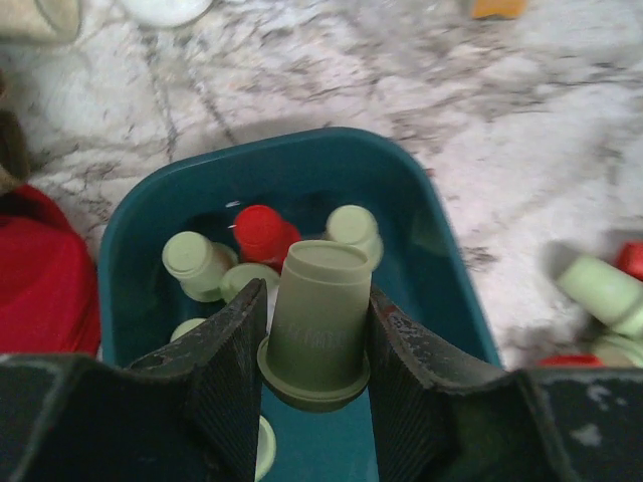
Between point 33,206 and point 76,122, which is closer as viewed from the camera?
point 33,206

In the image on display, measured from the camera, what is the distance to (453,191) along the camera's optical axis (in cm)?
25.9

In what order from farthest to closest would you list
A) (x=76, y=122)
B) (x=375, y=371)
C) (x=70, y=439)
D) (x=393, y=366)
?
(x=76, y=122), (x=375, y=371), (x=393, y=366), (x=70, y=439)

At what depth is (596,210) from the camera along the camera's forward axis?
0.25 meters

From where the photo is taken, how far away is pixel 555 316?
23.2 cm

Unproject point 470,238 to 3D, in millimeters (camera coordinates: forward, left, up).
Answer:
(249, -95, 3)

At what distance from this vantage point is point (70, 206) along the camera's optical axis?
261 millimetres

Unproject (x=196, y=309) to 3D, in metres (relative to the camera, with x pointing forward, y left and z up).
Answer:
(0.233, 0.074, -0.040)

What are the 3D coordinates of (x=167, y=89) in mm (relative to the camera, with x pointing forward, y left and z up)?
(289, 114, 113)

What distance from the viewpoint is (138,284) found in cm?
19.9

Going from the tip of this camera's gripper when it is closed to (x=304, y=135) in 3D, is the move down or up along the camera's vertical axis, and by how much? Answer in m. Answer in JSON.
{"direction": "up", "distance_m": 0.072}

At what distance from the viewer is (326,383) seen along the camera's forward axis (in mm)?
113

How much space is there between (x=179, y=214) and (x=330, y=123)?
12.4 cm

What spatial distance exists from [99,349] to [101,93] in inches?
7.33

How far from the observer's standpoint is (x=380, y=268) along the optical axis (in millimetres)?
237

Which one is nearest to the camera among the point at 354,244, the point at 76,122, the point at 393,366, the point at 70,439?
the point at 70,439

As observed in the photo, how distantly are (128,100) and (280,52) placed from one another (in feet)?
0.39

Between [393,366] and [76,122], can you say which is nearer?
[393,366]

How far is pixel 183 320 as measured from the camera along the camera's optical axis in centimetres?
22.9

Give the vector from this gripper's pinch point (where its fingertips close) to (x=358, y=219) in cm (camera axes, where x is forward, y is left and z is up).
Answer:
(5.5, -2.5, 3.0)

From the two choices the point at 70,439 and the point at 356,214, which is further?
the point at 356,214

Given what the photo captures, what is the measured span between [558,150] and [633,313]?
4.72 inches

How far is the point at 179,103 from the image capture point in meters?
0.28

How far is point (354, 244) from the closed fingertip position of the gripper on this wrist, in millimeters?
60

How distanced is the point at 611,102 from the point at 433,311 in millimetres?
213

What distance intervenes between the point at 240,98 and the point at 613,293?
0.26 meters

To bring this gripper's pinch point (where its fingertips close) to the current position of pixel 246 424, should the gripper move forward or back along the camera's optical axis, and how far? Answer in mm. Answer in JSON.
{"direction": "back", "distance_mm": 51}
